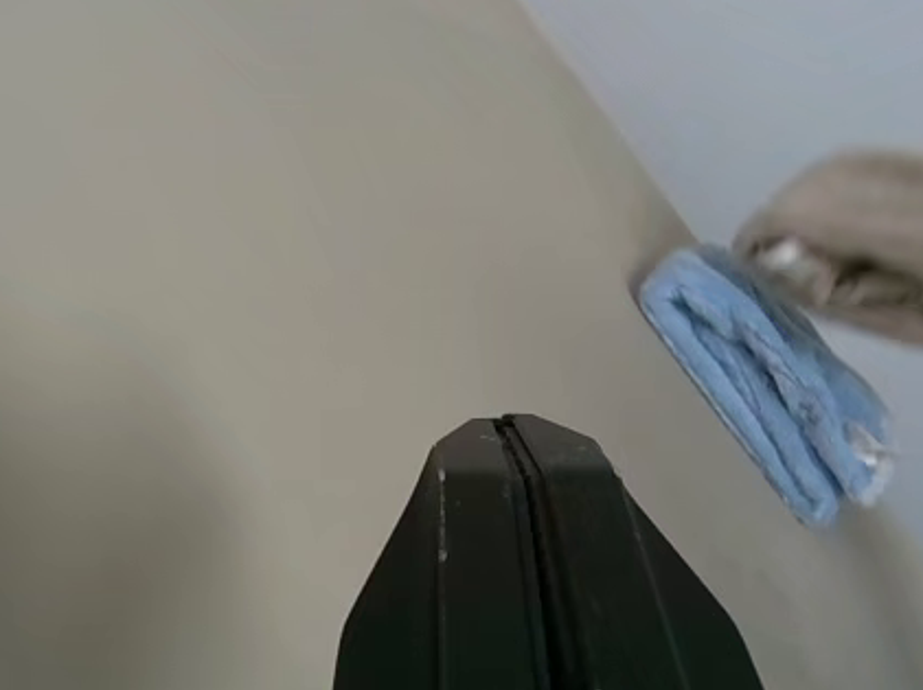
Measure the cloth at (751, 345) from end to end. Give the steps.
Physical size ≈ 18.4 cm
Opposite edges: (680, 252), (872, 502)
Size in the image = √((872 - 680)² + (502 - 252)²) = 315 px
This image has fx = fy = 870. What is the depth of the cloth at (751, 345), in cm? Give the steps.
Distance from the camera = focal length × physical size / size in the image = 870 × 18.4 / 315 = 50.8 cm
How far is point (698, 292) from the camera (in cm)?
49.8
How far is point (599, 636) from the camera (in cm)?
6.2
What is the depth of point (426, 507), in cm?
7.4
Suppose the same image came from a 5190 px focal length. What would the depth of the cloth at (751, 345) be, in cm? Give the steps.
Distance from the camera = focal length × physical size / size in the image = 5190 × 18.4 / 315 = 303.2 cm
